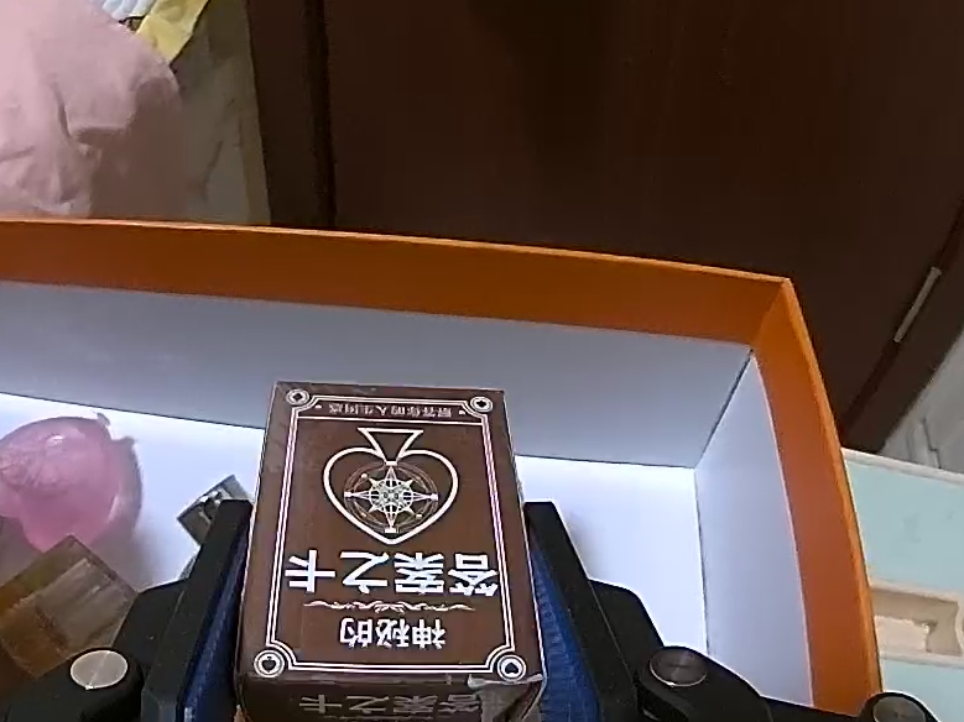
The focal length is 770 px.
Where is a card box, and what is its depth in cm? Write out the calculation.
Location: (389, 554)
Edges: (250, 559), (526, 561)
Span in the image = √((526 − 250)² + (561 − 559)²) = 276 px
Actual span ≈ 3.9 cm
Depth = focal length × actual span ÷ span in the image = 770 × 3.9 ÷ 276 = 10.9 cm
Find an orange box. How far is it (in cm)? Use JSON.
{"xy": [817, 394], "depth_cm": 11.6}
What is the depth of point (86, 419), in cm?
18.4
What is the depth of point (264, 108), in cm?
76.2
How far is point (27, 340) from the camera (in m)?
0.185
